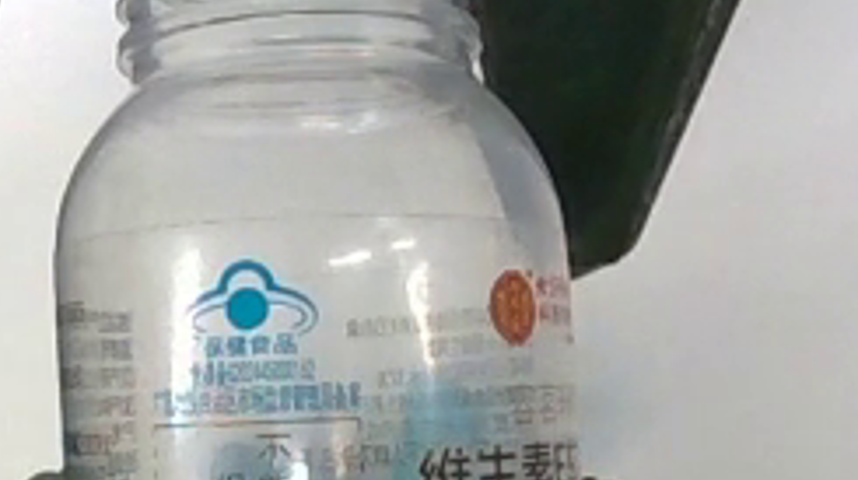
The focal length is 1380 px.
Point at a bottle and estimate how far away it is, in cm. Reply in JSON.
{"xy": [309, 243], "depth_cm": 11.5}
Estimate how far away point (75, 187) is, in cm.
12.6
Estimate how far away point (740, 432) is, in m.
0.443
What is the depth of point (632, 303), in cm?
46.0
